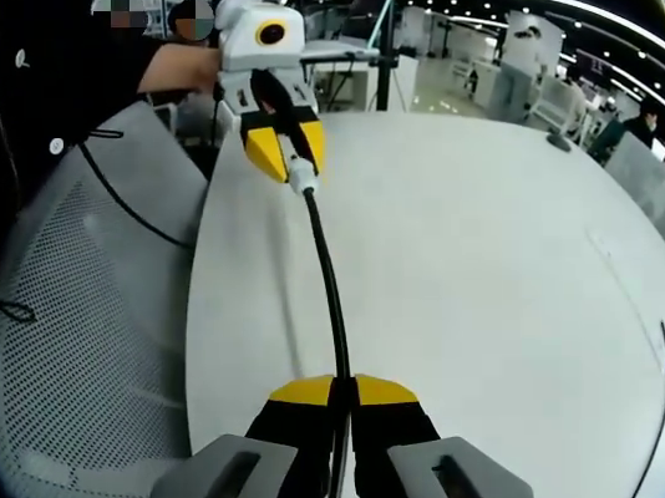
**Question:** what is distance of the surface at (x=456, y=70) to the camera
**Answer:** 124.5 inches.

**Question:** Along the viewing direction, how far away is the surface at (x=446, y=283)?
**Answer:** 9.3 inches.

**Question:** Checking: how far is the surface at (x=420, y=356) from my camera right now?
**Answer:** 7.5 inches.

